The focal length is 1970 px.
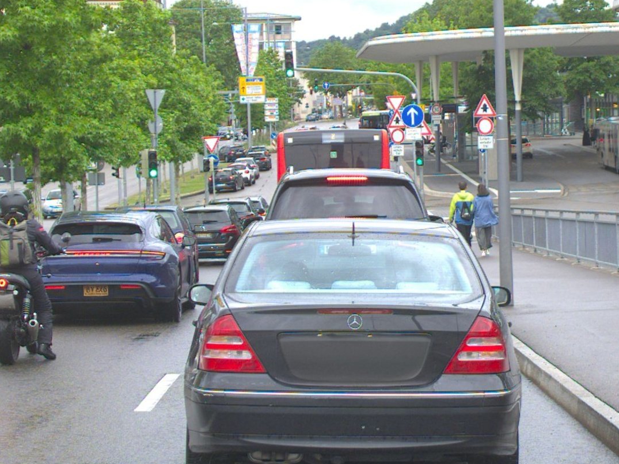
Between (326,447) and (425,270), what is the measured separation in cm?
154

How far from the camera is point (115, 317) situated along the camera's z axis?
23.7 m

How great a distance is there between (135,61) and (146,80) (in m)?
0.66

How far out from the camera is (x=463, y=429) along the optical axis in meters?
9.13

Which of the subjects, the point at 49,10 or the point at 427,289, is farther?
the point at 49,10

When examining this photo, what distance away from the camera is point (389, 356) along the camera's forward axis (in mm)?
9200

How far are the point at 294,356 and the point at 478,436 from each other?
3.07 ft

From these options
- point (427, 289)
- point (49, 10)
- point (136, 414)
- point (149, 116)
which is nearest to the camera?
point (427, 289)

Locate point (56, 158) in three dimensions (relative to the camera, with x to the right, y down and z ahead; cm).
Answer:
(-625, -179, 4876)

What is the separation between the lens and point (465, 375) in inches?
365

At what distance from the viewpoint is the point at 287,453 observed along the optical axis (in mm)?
9253

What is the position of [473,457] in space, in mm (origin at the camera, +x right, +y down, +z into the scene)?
(759, 1040, 9137)

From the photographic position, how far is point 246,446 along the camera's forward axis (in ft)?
30.5

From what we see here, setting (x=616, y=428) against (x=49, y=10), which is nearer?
(x=616, y=428)

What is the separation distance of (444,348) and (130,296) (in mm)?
14454

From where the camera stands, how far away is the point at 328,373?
9247mm

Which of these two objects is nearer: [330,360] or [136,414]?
[330,360]

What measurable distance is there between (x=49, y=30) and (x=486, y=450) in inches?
1210

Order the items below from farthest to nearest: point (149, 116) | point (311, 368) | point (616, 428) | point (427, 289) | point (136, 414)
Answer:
point (149, 116) → point (136, 414) → point (616, 428) → point (427, 289) → point (311, 368)

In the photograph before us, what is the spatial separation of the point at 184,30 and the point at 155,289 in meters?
45.7

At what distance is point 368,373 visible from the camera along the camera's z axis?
9.22m

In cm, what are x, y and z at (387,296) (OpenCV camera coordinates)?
(39, 32, 989)

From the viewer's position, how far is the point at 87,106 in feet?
131
